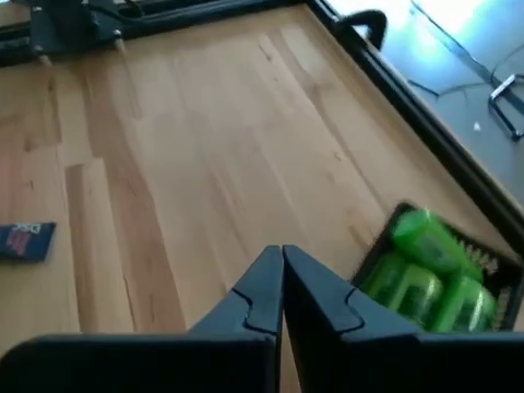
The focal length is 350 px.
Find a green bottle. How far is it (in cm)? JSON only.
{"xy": [424, 239], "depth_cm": 27.7}
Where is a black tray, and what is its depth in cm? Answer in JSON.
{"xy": [505, 274], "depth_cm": 28.2}
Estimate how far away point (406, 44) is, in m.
1.964
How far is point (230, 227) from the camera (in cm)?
35.9
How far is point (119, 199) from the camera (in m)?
0.378
